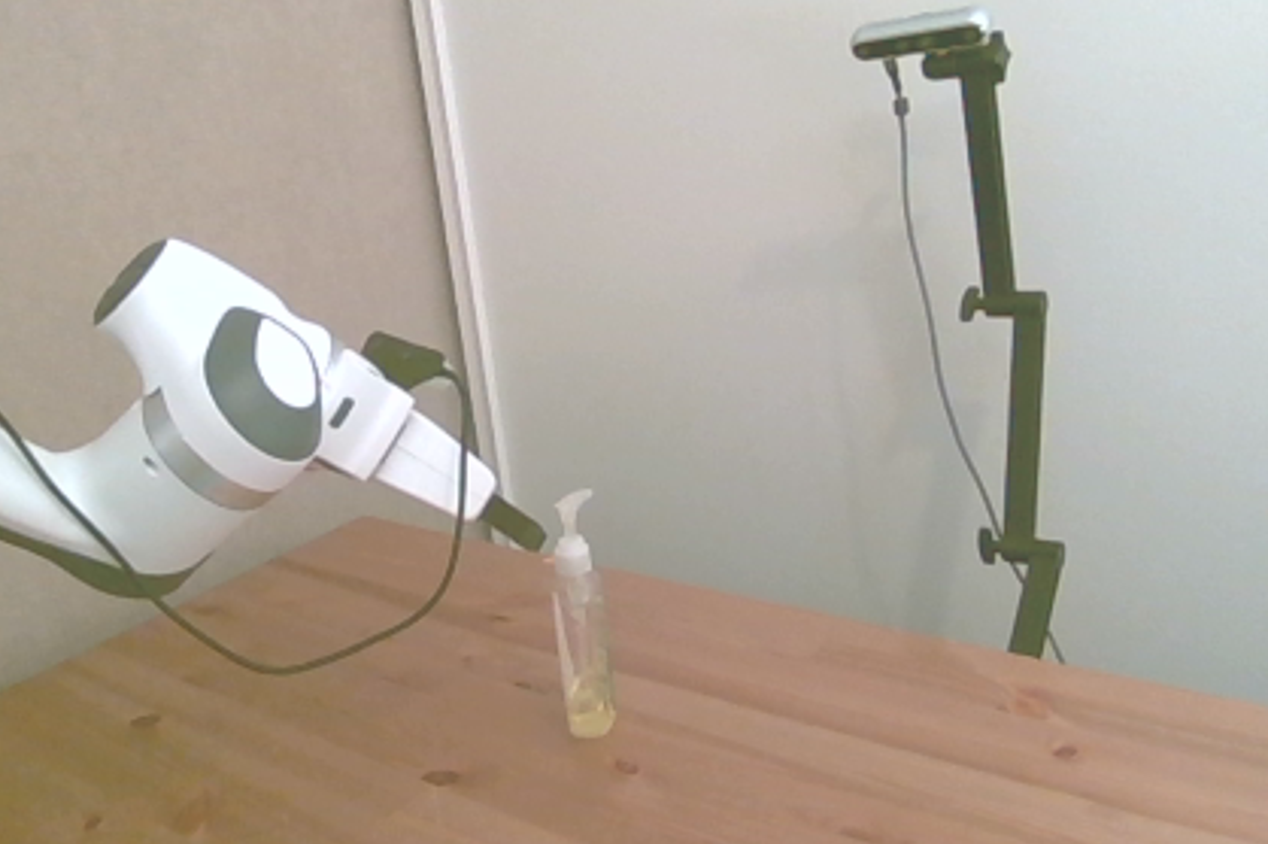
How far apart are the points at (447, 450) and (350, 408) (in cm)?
6.8
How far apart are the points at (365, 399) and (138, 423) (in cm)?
14.5
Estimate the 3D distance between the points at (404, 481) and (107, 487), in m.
0.178
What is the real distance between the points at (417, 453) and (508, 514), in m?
0.121
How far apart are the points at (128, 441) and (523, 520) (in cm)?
30.1
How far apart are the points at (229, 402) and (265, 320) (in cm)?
7.0
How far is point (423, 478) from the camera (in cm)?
76.1
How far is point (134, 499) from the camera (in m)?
0.671
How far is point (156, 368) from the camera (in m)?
0.678
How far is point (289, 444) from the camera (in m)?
0.670
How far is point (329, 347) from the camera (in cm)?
77.9
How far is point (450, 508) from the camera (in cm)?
77.3
